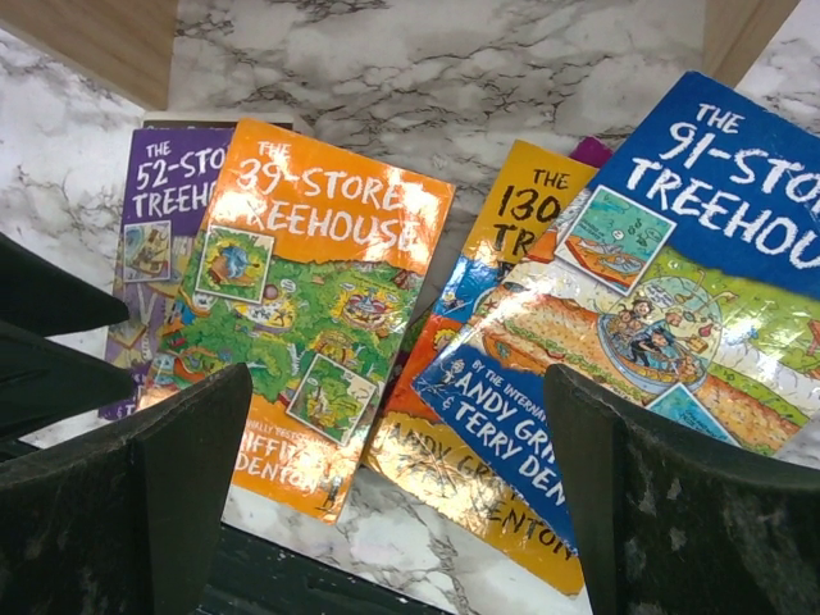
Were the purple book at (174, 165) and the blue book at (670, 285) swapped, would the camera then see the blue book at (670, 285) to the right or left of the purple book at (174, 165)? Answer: Left.
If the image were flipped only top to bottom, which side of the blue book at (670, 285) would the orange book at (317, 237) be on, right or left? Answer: Left.
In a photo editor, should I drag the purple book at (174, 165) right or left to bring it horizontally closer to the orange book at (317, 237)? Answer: Right.
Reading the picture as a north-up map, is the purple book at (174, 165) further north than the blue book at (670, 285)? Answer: Yes.
